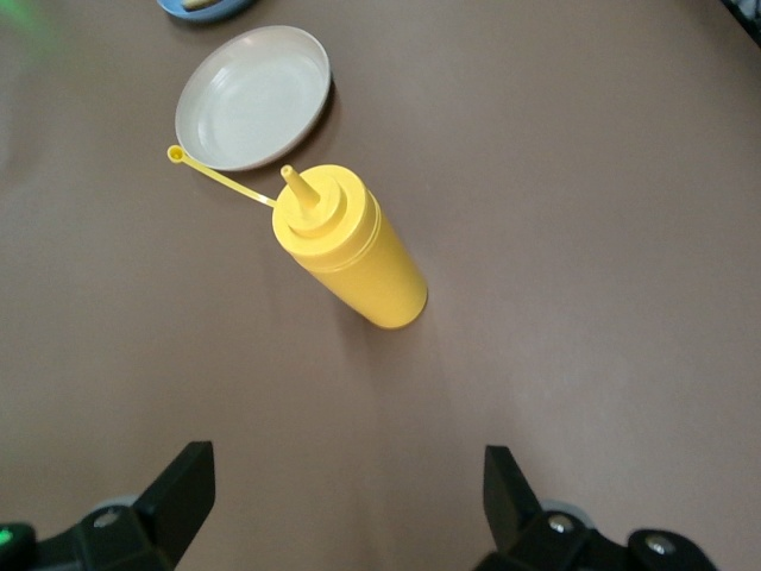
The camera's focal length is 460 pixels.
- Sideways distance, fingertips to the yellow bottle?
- 0.018 m left.
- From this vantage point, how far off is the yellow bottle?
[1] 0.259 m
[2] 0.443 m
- 1
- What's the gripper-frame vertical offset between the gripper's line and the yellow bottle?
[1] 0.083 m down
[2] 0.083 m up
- 2
